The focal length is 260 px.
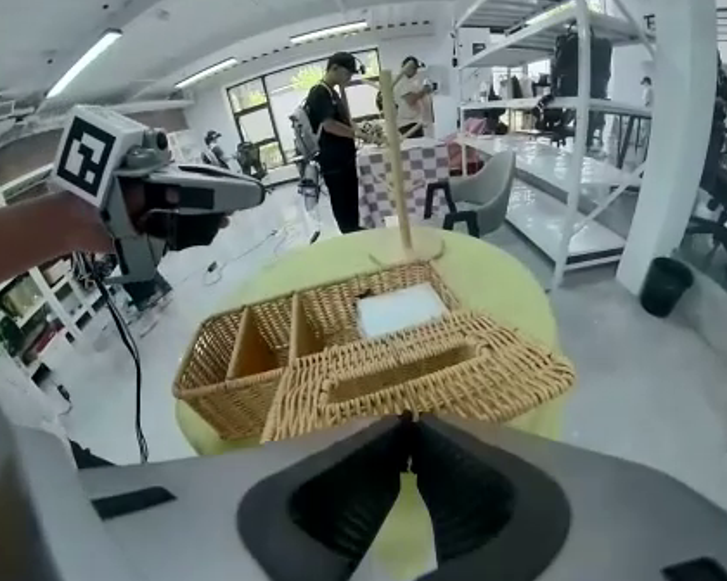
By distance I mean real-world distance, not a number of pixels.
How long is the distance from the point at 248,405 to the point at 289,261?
0.43 m

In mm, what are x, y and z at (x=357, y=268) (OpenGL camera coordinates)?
(-13, 44, -530)

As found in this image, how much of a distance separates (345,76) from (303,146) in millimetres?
615

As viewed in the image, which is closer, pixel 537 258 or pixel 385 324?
pixel 385 324

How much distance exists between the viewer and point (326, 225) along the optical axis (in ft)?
9.65

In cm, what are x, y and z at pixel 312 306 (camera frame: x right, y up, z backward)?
(-6.6, -2.1, -34.2)

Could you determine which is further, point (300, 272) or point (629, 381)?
point (629, 381)

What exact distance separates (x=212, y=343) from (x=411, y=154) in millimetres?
1695

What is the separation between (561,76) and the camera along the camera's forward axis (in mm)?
754

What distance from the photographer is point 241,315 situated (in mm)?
326

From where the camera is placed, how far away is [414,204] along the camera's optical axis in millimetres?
1820

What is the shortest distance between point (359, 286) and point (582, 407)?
109.3 centimetres

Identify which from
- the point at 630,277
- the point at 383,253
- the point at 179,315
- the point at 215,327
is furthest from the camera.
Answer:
the point at 179,315

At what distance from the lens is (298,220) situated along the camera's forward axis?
329.1 cm

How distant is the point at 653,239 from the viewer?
2.771 feet

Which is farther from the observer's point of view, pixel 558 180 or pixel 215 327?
pixel 558 180

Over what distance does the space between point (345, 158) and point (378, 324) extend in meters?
1.99

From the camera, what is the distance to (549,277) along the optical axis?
4.526 ft

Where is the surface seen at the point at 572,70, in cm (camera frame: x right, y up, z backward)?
(86.5, 98.9, -70.1)

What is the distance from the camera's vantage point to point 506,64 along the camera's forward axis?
1.81 m

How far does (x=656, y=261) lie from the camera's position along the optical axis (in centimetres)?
86.9

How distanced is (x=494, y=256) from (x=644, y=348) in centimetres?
121.5

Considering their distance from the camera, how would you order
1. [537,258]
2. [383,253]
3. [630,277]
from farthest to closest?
[537,258]
[630,277]
[383,253]
